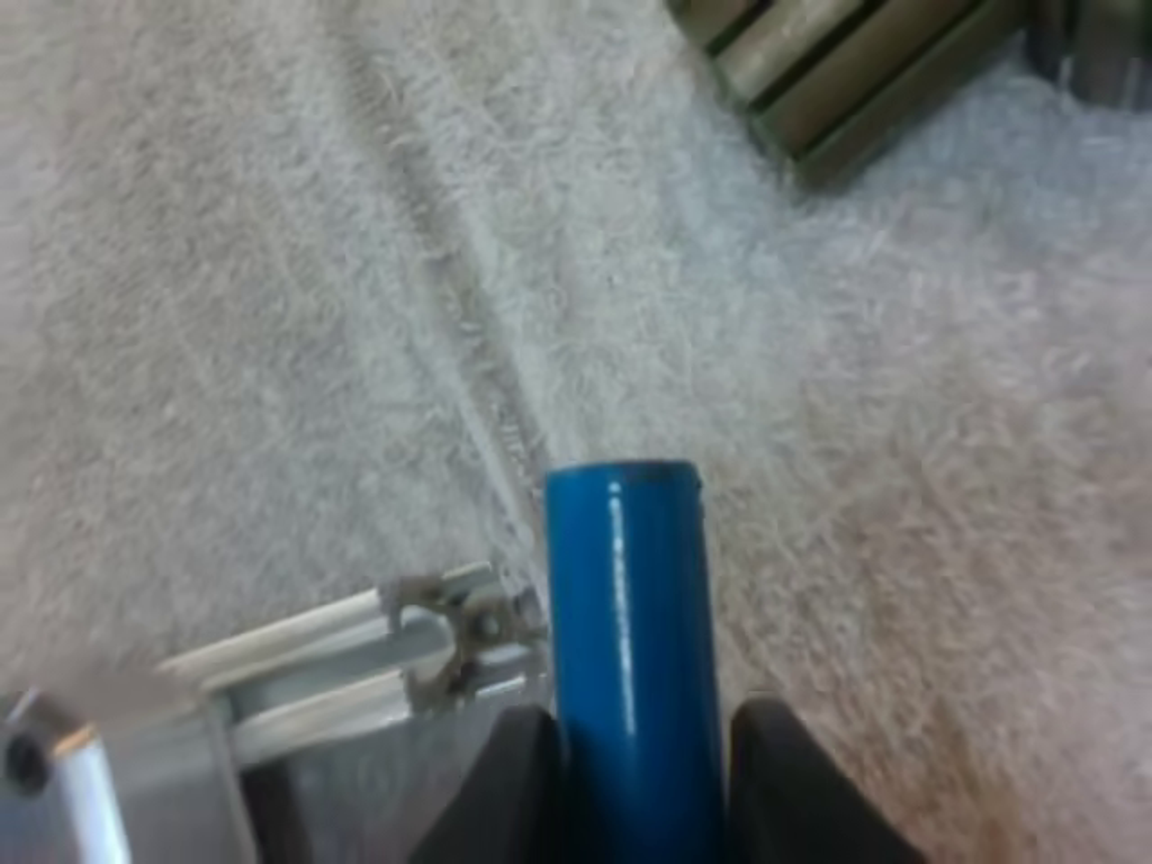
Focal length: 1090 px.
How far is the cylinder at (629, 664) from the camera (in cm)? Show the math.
Physical size ≈ 1.5 cm
Edges: (556, 668), (713, 660)
Size in the image = √((713 - 556)² + (668 - 660)²) = 157 px
Distance = focal length × physical size / size in the image = 1090 × 1.5 / 157 = 10.4 cm
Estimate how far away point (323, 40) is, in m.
0.228
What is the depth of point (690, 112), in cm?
20.0
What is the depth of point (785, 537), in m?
0.194
